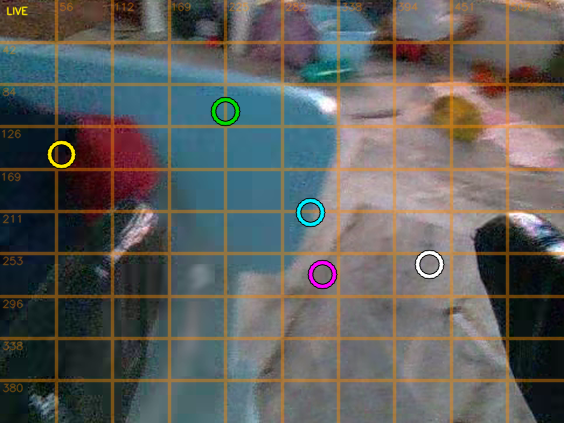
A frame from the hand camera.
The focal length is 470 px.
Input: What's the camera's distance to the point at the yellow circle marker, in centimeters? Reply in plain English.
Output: Roughly 27.2 cm.
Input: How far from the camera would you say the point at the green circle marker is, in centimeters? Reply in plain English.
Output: It's 37.1 cm away.
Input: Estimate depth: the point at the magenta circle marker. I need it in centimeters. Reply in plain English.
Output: Maybe 107.6 cm.
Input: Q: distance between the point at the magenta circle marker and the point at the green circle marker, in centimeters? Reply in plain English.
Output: Close to 75.1 cm.
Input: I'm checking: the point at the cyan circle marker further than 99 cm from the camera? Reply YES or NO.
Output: NO.
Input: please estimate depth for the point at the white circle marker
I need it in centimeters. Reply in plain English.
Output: 113.2 cm.
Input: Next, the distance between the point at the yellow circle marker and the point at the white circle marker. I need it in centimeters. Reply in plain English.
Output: I get 99.7 cm.
